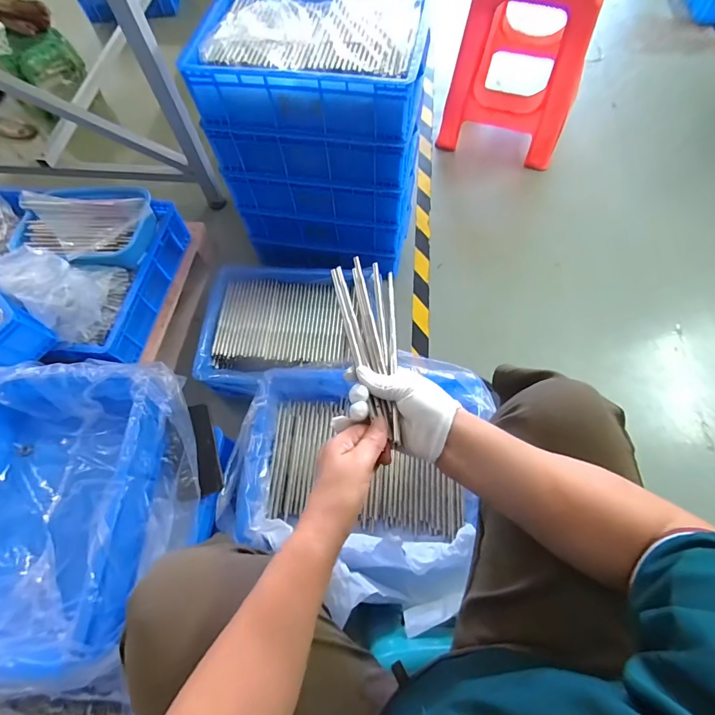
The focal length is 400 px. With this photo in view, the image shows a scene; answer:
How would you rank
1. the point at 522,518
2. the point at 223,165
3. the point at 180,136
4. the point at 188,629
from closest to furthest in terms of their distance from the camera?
the point at 188,629 → the point at 522,518 → the point at 223,165 → the point at 180,136

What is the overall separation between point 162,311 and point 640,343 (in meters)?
1.165

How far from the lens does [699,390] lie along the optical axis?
0.961 m

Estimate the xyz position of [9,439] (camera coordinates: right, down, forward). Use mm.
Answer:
(-614, 145, 698)

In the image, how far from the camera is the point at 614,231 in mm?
1139

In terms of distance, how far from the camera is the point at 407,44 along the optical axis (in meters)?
0.695

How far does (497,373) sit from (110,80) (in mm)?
1865

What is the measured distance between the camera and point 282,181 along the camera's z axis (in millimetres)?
859

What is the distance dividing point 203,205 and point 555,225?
107.7 centimetres

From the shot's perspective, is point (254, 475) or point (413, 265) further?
point (413, 265)

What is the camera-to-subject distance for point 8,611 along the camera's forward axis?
60.6 cm

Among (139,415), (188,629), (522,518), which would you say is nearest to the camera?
(188,629)

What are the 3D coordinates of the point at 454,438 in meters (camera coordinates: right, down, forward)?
(0.094, 0.079, 0.383)

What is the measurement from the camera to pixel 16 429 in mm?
705

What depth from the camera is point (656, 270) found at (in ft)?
3.594

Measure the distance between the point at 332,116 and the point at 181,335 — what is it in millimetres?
636

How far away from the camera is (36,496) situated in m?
0.662

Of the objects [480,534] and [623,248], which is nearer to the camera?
[480,534]

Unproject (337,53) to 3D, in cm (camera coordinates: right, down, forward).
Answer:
(-3.6, -53.6, 69.7)

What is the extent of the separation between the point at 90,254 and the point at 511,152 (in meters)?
1.195

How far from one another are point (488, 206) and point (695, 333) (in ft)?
2.316

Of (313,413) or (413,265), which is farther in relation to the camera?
(413,265)

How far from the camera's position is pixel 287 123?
743mm
